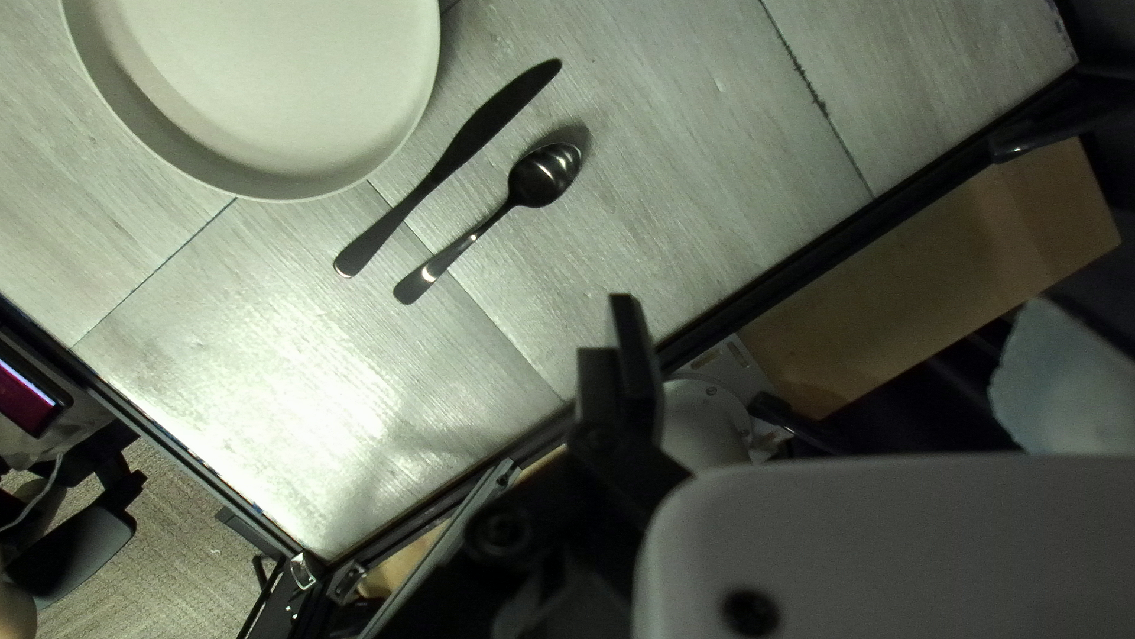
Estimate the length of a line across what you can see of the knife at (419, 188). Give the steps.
Actual size ≈ 23.7 cm
Edges: (337, 271), (549, 60)
Size in pixels = sqrt((549 - 337)^2 + (271 - 60)^2) = 299 px
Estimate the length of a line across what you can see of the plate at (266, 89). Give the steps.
Actual size ≈ 22.7 cm
Edges: (104, 100), (427, 100)
Size in pixels = 427 - 104 = 323 px
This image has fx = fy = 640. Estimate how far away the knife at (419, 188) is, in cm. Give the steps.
Distance from the camera = focal length * actual size / size in pixels = 640 * 23.7 / 299 = 50.7 cm
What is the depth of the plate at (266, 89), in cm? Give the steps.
Distance from the camera = focal length * actual size / size in pixels = 640 * 22.7 / 323 = 45.0 cm
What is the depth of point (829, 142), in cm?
49.1
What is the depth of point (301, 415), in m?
0.581
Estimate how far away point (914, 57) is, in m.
0.468
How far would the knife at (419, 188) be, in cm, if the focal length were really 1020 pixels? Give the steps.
Distance from the camera = focal length * actual size / size in pixels = 1020 * 23.7 / 299 = 80.8 cm
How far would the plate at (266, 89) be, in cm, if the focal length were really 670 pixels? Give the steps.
Distance from the camera = focal length * actual size / size in pixels = 670 * 22.7 / 323 = 47.1 cm
